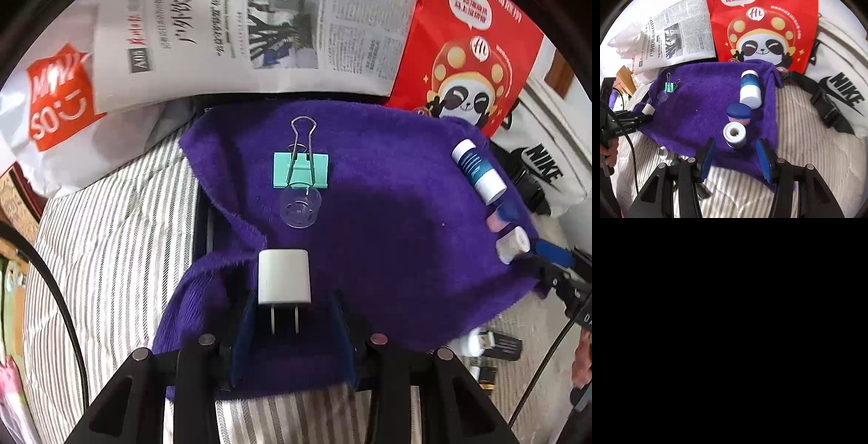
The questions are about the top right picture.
How far does the white roll at (734, 134) lie from the point of view of this shot?

14 centimeters

which of the purple towel at (700, 107) and the blue-lidded pink jar at (739, 115) does the camera see from farther away

The purple towel

Please tell me the depth of the red panda bag at (764, 32) as seen from the camera.

15 centimeters

farther from camera: the point at (796, 151) or the point at (716, 115)?

The point at (716, 115)

the depth at the blue-and-white bottle at (750, 88)?

17 centimeters

Report the depth difference of the point at (713, 32) with respect to the point at (771, 122).

5 centimeters

Guess how far the point at (666, 69) is from the lens.

26 centimeters

